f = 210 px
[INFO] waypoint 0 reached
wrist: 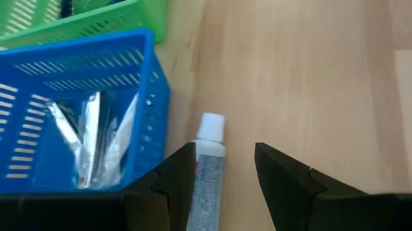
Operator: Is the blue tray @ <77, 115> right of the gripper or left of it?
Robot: Left.
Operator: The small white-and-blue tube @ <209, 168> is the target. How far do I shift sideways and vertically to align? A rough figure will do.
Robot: Left 1 cm; down 2 cm.
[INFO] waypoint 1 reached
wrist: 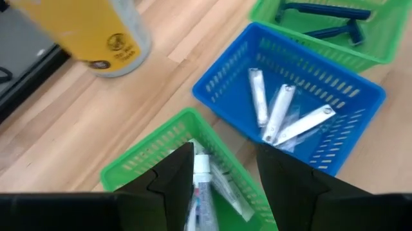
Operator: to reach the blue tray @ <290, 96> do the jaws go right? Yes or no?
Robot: Yes.
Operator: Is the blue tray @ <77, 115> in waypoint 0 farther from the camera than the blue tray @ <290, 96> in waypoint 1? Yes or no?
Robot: No.
